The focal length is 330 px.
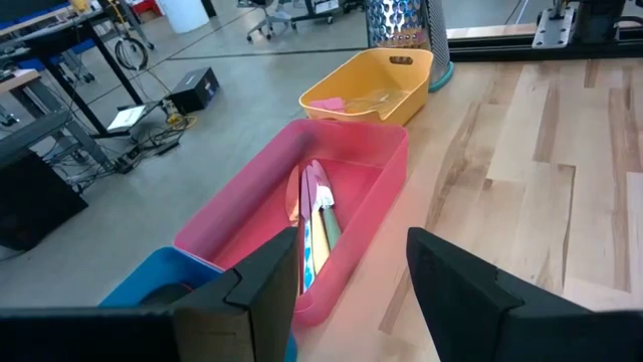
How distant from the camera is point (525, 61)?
56.7 cm

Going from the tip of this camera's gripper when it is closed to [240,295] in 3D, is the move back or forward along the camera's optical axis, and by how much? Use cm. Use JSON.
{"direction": "back", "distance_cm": 4.7}

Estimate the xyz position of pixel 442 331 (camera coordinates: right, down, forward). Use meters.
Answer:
(0.030, 0.037, 0.082)

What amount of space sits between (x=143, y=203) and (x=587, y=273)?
2415 mm

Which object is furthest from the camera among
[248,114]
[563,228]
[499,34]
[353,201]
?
[248,114]

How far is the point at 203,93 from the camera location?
318.6cm

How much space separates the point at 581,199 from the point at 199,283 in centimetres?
41.7

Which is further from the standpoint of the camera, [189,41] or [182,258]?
[189,41]

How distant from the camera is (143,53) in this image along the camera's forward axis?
3100 millimetres

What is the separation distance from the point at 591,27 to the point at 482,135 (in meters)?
0.27

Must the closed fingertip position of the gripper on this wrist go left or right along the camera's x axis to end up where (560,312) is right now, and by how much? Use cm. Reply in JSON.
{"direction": "right", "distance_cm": 3.1}

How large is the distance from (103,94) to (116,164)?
1.93m

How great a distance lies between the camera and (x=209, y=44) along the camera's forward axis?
4.89 m

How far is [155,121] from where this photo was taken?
125.46 inches

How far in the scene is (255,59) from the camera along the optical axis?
3.83 m

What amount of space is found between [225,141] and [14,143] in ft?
4.30

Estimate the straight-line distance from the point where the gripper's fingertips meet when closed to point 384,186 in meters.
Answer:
0.26

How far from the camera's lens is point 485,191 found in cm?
37.8

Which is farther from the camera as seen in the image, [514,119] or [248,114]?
[248,114]

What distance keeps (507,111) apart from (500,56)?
17.2 cm

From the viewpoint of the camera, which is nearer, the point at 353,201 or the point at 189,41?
the point at 353,201

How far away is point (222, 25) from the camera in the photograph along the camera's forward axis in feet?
17.73

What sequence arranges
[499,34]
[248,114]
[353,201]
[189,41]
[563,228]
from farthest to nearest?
[189,41] → [248,114] → [499,34] → [353,201] → [563,228]

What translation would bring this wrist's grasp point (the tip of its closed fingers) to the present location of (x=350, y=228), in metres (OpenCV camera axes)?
(0.014, 0.023, 0.198)

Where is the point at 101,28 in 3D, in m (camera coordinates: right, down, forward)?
(-2.137, -1.494, 3.092)

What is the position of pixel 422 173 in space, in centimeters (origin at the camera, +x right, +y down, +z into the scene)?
(12.9, -1.4, 42.9)

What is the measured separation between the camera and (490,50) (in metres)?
0.59
